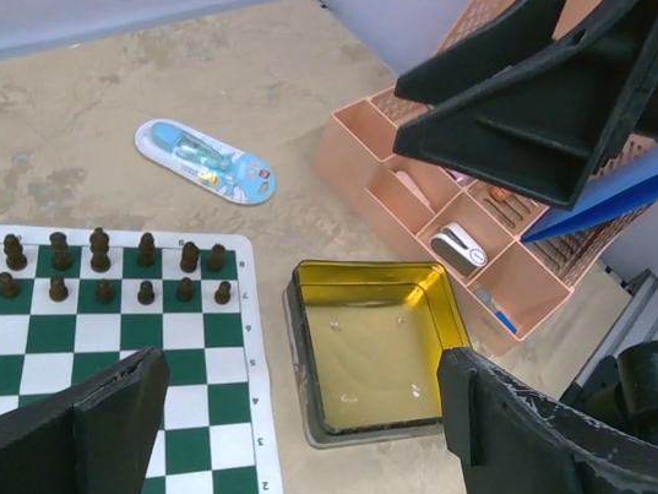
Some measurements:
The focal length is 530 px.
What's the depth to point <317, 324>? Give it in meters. about 0.539 meters
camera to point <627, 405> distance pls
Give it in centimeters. about 48.8 centimeters
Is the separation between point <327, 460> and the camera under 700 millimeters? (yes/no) yes
